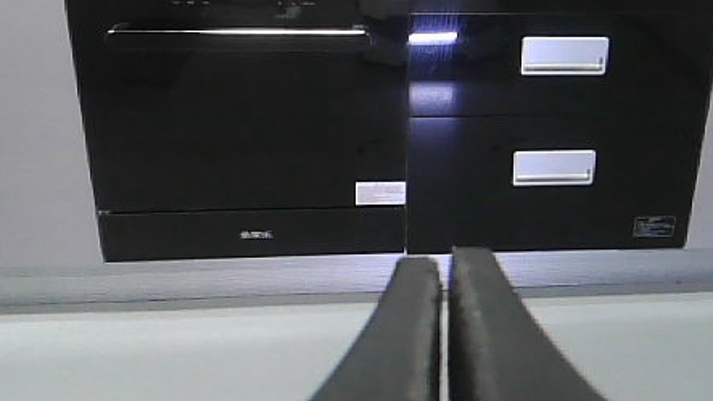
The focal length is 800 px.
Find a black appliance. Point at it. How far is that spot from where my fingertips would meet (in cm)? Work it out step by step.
Where the fingertips would meet: pixel (441, 304), depth ≈ 12.0 cm
Black appliance: pixel (243, 86), depth ≈ 145.7 cm
Ahead = object depth - fingertip depth = 145.7 - 12.0 = 133.7 cm
Right of the fingertips ≈ -35.8 cm
Down from the fingertips ≈ -6.6 cm
Distance = sqrt(ahead^2 + right^2 + down^2) = sqrt(133.7^2 + (-35.8)^2 + (-6.6)^2) = 138.6 cm
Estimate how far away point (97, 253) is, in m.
1.561
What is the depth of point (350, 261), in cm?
163.6
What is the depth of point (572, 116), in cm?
155.7
